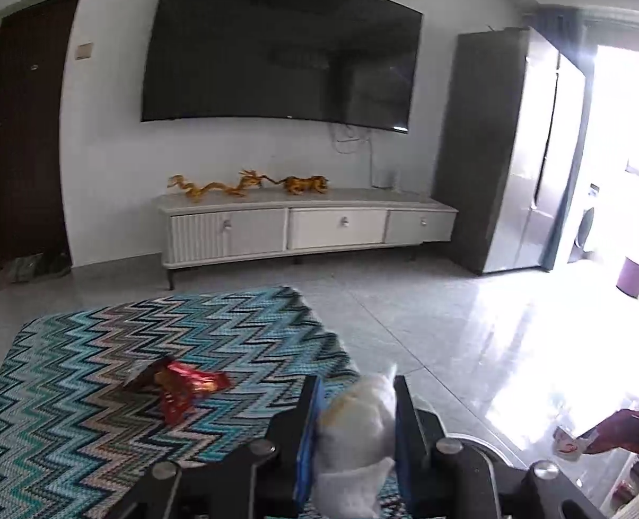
the fridge at (509, 153) camera range - 168 cm
distance to the white TV cabinet at (307, 223) minus distance to the crumpled white paper wad at (355, 430) - 162 cm
the fridge at (509, 153) to the crumpled white paper wad at (355, 430) straight line - 208 cm
the surface at (470, 389) depth estimate - 103 cm
less depth (the surface at (534, 93) vs the zigzag rug at (95, 445)) - the zigzag rug at (95, 445)
depth to the surface at (136, 353) - 41 cm
distance from camera to the surface at (492, 169) - 182 cm
measured depth of the surface at (181, 238) - 145 cm
